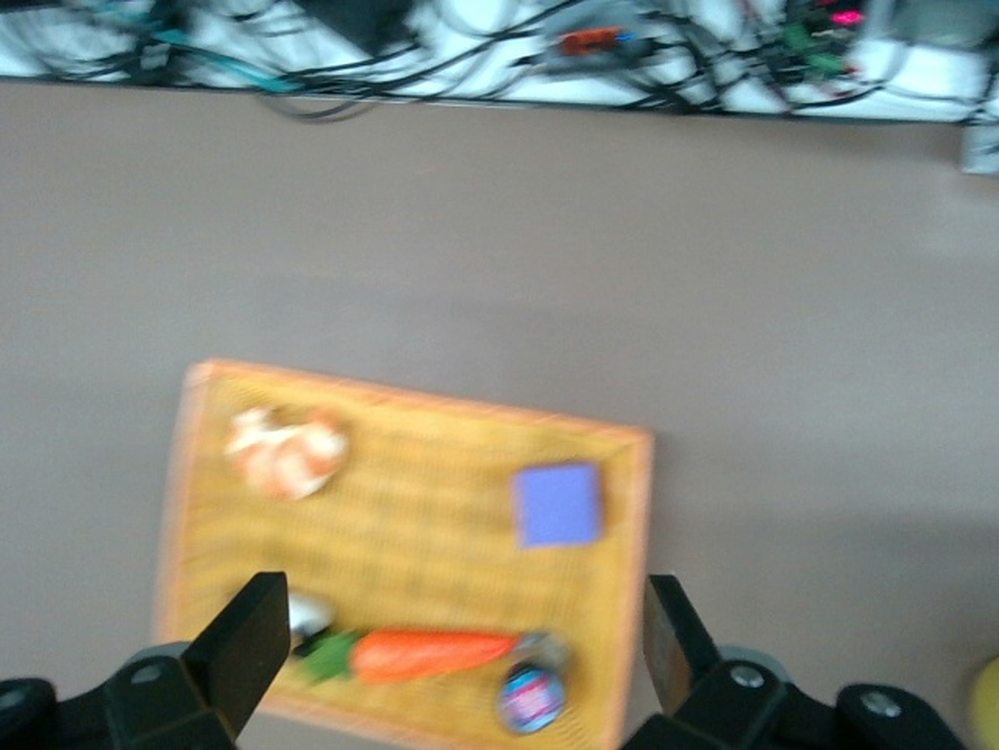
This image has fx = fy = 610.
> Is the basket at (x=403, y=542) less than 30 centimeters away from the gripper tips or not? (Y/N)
N.
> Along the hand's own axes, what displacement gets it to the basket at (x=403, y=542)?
8.4 centimeters to the left / 12.0 centimeters down / 38.4 centimeters forward.
